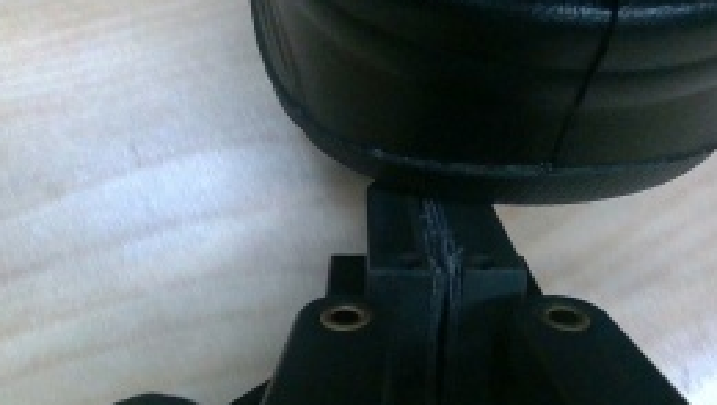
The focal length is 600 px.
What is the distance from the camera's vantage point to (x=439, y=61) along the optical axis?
6.6 cm

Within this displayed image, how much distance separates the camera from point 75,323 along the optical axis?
0.11 m

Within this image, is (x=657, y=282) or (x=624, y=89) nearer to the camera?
(x=624, y=89)

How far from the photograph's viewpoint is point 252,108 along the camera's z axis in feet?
0.40

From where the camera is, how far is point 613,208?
114mm

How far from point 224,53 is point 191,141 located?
0.81 inches

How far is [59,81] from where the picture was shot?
126 mm

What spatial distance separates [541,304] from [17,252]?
9.8 cm

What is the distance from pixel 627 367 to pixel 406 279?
2.7 centimetres

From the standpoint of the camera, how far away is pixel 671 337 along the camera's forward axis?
0.352 ft

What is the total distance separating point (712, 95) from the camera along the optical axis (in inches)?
2.73

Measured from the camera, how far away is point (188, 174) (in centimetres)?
11.9

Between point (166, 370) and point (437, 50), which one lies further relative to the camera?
point (166, 370)

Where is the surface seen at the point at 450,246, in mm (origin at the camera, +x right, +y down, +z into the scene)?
(13, 6, 81)

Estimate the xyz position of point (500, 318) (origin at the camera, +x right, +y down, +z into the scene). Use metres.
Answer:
(0.018, 0.015, 0.077)

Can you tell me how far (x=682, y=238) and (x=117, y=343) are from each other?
107 millimetres

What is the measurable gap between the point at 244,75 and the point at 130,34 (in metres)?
0.03

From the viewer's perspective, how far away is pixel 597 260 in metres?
0.11

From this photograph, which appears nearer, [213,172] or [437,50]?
[437,50]

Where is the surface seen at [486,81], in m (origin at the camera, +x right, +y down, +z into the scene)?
(0.014, -0.014, 0.067)
